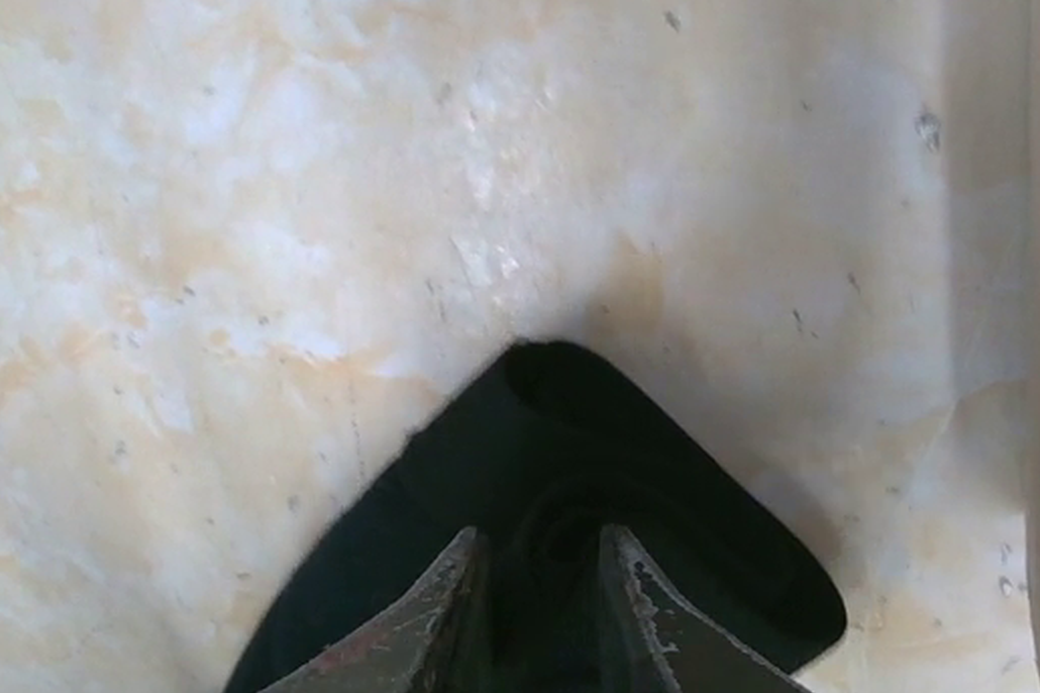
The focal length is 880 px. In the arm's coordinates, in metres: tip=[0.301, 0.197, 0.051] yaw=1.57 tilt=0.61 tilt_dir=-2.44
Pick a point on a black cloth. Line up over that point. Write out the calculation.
Black cloth: at (548, 457)
Going straight down, the gripper lands at: (596, 487)
Error right in the picture ≈ -0.009 m
Error up in the picture ≈ 0.005 m
Picture right, in the arm's axes = (cos(yaw), sin(yaw)) = (cos(1.57), sin(1.57)) = (0.001, 1.000)
Picture up, in the arm's axes = (-sin(yaw), cos(yaw)) = (-1.000, 0.001)
Move = error right · picture right + error up · picture up = -0.009 · (0.001, 1.000) + 0.005 · (-1.000, 0.001) = (-0.005, -0.009) m
Goal = tip + move = (0.301, 0.197) + (-0.005, -0.009) = (0.296, 0.188) m
Distance to move = √((-0.005)² + (-0.009)²) = 0.010 m
Lined up already (within 0.02 m)? 0.010 < 0.02, so yes
